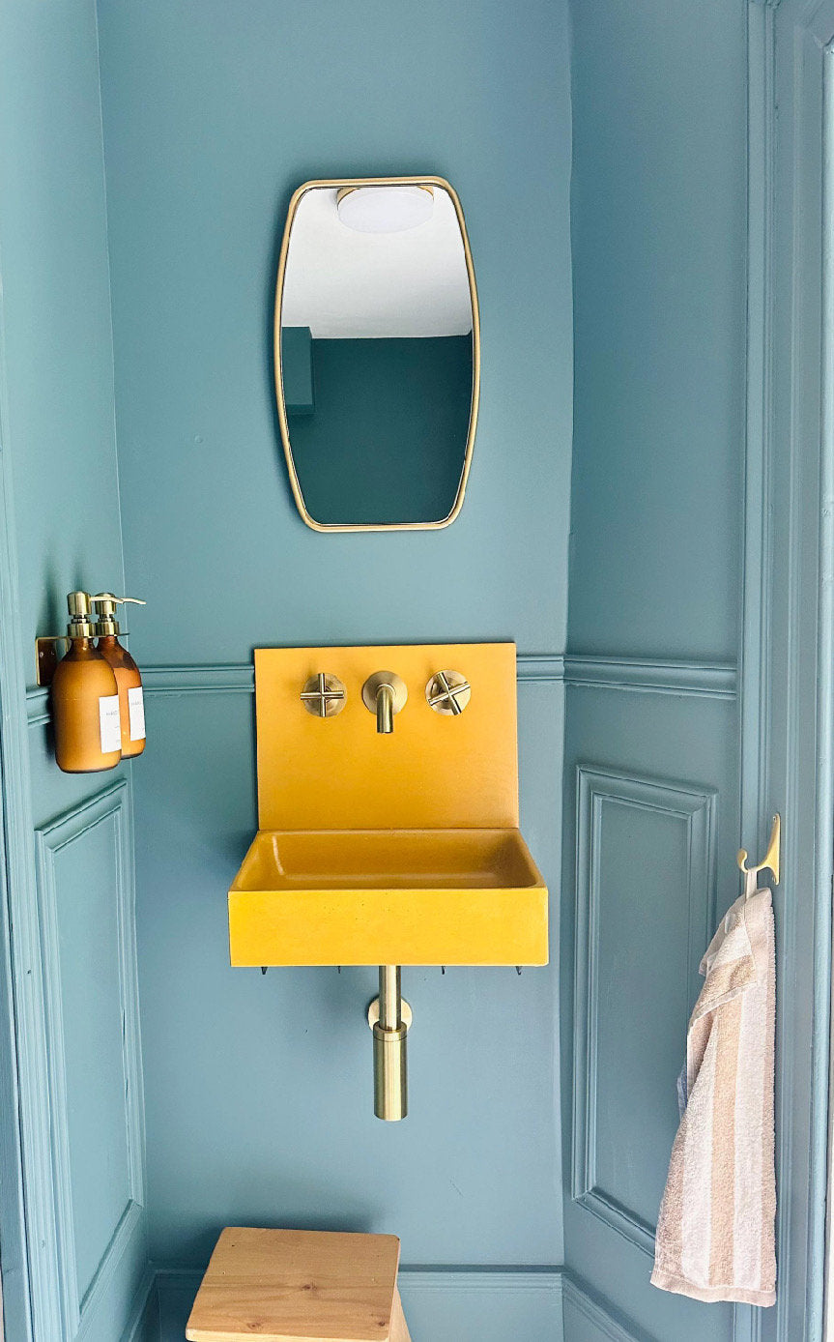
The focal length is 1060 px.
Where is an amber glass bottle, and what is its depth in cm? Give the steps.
Position in the image: (85, 699)
Edges: (78, 592), (89, 772)
Size in the image = sqrt((89 - 78)**2 + (772 - 592)**2) = 180 px
True size ~ 21.0 cm
Distance = focal length * true size / size in the image = 1060 * 21.0 / 180 = 123.7 cm
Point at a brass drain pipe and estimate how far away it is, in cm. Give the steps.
Position in the image: (390, 1047)
Edges: (389, 965), (390, 1123)
Size in the image = sqrt((390 - 389)**2 + (1123 - 965)**2) = 158 px
True size ~ 21.9 cm
Distance = focal length * true size / size in the image = 1060 * 21.9 / 158 = 146.9 cm
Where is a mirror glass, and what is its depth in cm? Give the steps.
Position in the image: (377, 353)
Edges: (374, 182), (380, 528)
Size in the image = sqrt((380 - 374)**2 + (528 - 182)**2) = 346 px
True size ~ 49.9 cm
Distance = focal length * true size / size in the image = 1060 * 49.9 / 346 = 152.9 cm
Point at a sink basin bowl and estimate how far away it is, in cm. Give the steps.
Position in the image: (388, 898)
Edges: (229, 898), (546, 898)
Size in the image = 546 - 229 = 317 px
True size ~ 39.2 cm
Distance = focal length * true size / size in the image = 1060 * 39.2 / 317 = 131.1 cm
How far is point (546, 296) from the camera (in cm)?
154.9
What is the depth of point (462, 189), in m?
1.53
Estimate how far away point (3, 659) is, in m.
1.14
